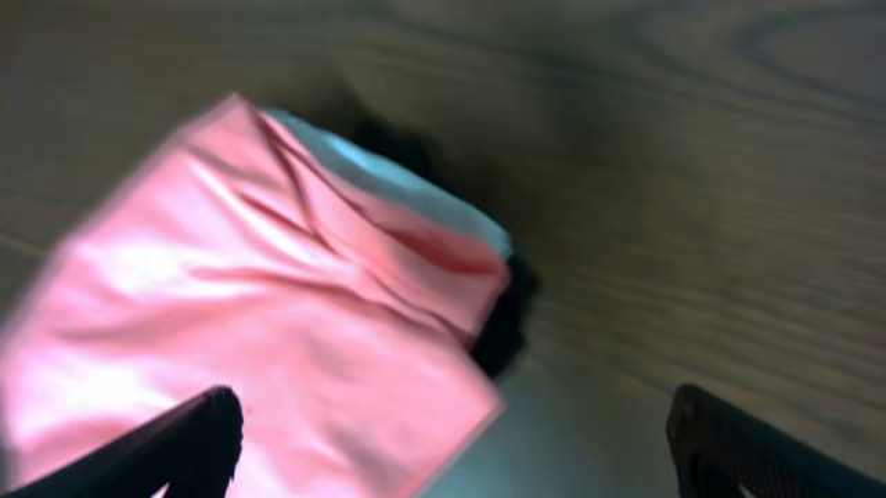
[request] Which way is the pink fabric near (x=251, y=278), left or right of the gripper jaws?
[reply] left
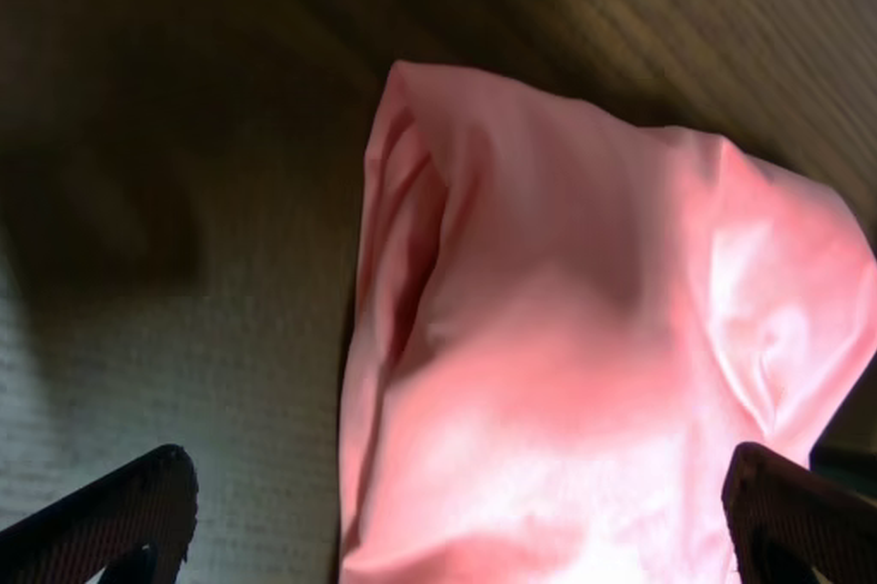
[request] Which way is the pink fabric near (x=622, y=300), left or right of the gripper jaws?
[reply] right
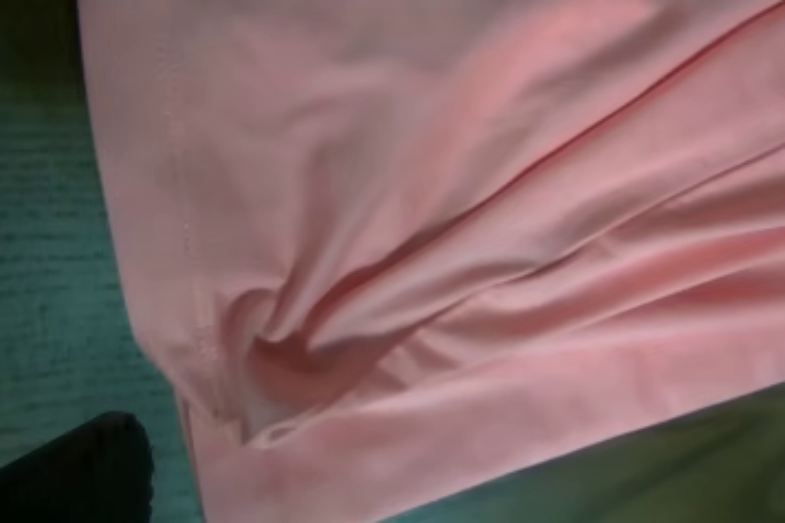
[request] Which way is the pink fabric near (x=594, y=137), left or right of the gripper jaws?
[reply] right
